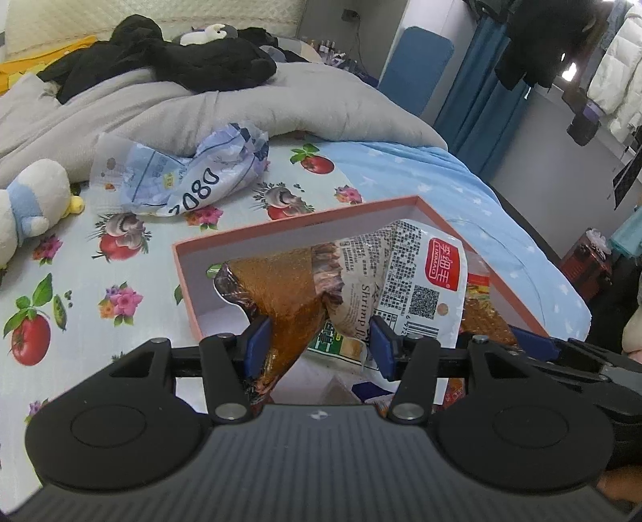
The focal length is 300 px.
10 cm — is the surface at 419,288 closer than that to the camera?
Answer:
no
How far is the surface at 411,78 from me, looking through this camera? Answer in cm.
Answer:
145.1 cm
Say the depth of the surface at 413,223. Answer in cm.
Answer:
18.5 cm
